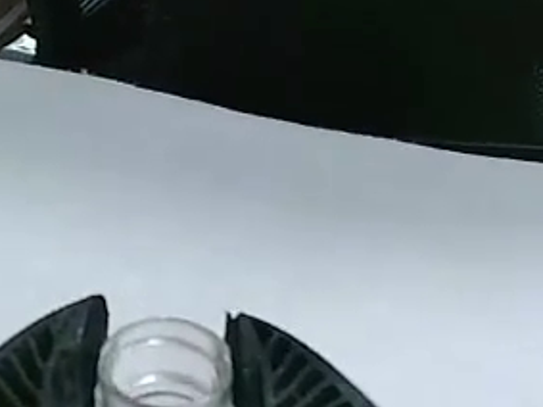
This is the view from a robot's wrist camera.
Query: depth from camera for point (23, 279)
Result: about 27.4 centimetres
Query: Give me the depth of point (497, 365).
Result: about 25.9 centimetres
Query: How far back from the lens is point (96, 240)?
Result: about 28.9 centimetres
Query: how far between point (23, 279) and point (309, 329)
Result: about 9.3 centimetres
